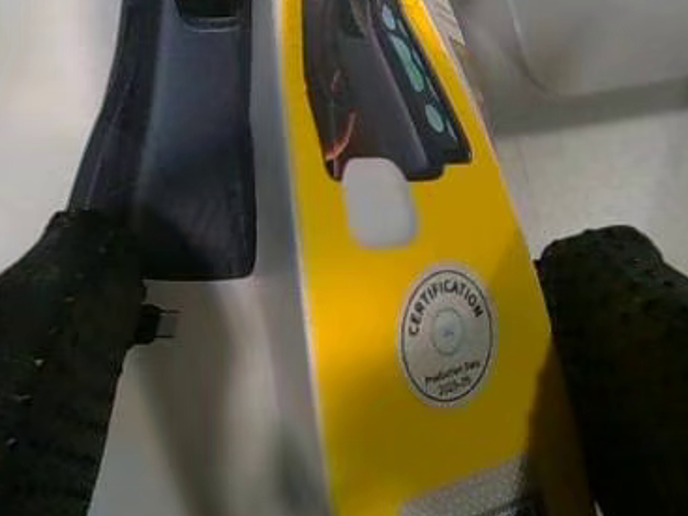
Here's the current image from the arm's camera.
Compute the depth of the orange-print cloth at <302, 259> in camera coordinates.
Orange-print cloth not found.
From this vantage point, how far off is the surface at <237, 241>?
0.105 m.
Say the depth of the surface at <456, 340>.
0.085 m.
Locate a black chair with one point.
Not in this picture.
